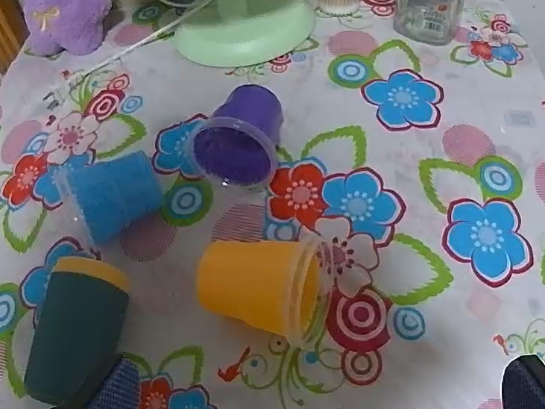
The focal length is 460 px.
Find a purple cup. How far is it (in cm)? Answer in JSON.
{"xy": [218, 149], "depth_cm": 40.1}
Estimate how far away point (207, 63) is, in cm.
50.0
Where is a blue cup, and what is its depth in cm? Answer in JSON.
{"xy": [114, 193], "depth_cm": 34.8}
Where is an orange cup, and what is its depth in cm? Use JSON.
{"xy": [259, 284], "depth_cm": 29.4}
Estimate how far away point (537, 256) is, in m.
0.368
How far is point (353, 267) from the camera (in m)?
0.368
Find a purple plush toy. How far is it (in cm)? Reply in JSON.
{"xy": [64, 1], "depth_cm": 46.7}
